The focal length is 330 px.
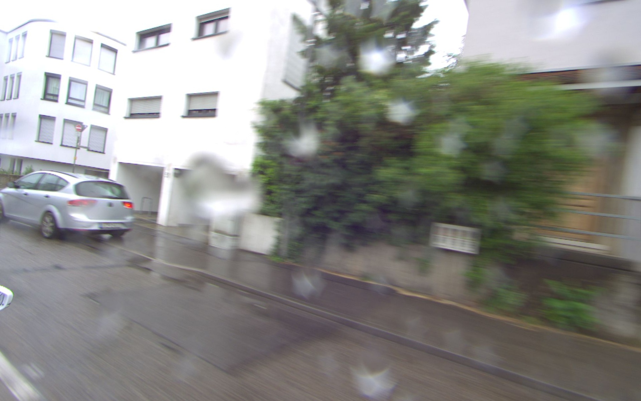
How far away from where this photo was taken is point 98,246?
7867mm

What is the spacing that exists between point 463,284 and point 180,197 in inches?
422

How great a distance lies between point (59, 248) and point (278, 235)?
463 centimetres

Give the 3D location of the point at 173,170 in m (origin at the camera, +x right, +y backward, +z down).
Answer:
(-5.63, -12.47, -1.43)

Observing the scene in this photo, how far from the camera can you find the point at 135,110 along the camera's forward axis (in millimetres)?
14417

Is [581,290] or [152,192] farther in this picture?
[152,192]

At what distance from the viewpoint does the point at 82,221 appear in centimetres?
745

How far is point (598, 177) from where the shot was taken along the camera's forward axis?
6.61 metres

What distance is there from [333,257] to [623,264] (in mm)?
5039

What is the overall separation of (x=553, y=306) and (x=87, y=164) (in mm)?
27801

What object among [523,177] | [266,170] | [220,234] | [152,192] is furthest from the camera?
[152,192]

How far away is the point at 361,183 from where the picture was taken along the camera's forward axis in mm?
6697

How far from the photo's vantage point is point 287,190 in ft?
26.4

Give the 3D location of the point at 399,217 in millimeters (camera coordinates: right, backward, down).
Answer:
(1497, -6401, 147)

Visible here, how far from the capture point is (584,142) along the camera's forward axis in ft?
14.1

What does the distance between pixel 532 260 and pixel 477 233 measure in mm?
944

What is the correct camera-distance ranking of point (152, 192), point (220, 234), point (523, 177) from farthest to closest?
point (152, 192)
point (220, 234)
point (523, 177)

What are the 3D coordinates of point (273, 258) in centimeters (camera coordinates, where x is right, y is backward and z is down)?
(-119, -801, 114)

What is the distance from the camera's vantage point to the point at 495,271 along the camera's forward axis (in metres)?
5.86

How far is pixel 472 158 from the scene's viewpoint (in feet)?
16.6

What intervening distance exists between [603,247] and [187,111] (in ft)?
42.3

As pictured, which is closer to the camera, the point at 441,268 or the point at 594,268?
the point at 594,268

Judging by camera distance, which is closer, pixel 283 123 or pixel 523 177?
pixel 523 177
